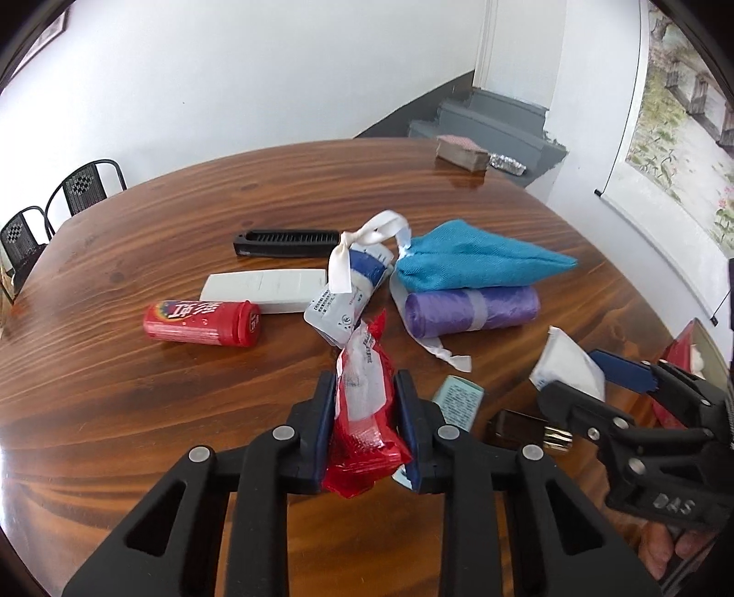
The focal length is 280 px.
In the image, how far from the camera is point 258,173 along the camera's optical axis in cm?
40.5

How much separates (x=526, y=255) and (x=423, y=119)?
193.6cm

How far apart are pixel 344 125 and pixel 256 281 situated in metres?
1.720

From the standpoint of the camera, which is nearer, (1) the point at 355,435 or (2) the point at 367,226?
(1) the point at 355,435

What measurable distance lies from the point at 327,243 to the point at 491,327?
158mm

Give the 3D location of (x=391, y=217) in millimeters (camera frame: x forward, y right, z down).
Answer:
(164, 18, -54)

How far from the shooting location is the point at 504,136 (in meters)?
1.130

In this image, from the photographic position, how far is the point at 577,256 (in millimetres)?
307

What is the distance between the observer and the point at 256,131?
1364mm

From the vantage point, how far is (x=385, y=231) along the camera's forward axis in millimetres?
158

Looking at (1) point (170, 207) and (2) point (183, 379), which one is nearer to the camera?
(2) point (183, 379)

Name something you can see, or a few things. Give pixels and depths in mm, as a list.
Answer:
- white remote [267,287]: 207 mm
- crinkly red packet [362,418]: 88 mm
- black slotted tray [286,240]: 251 mm
- red canister [202,321]: 168 mm
- wooden table [137,391]: 153 mm
- purple bag roll [472,310]: 188 mm

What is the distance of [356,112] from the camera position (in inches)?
57.68

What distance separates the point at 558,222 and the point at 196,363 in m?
0.519

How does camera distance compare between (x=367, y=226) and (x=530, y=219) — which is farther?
(x=530, y=219)

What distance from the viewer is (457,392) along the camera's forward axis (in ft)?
0.483

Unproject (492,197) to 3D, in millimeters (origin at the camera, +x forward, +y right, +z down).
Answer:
(396, 210, -178)

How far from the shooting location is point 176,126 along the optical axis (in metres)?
1.134
